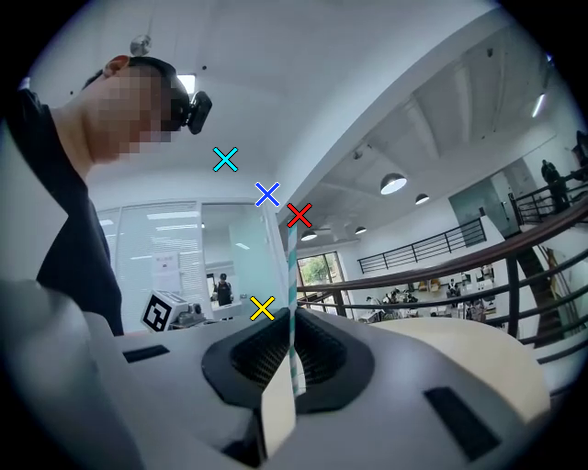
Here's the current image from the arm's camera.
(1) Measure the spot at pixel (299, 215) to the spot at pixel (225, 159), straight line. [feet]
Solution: Measured point to point, the spot at pixel (299, 215) and the spot at pixel (225, 159) are 11.7ft apart.
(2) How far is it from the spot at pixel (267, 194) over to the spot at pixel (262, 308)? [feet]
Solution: The straight-line distance between the spot at pixel (267, 194) and the spot at pixel (262, 308) is 5.7ft.
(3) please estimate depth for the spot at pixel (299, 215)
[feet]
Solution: The camera's distance to the spot at pixel (299, 215) comes out to 17.1ft.
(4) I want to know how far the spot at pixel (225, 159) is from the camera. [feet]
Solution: In this image, the depth of the spot at pixel (225, 159) is roughly 6.4ft.
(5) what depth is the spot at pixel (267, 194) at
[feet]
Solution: Looking through the camera, the spot at pixel (267, 194) is about 7.0ft away.
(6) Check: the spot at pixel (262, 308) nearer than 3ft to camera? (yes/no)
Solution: No.
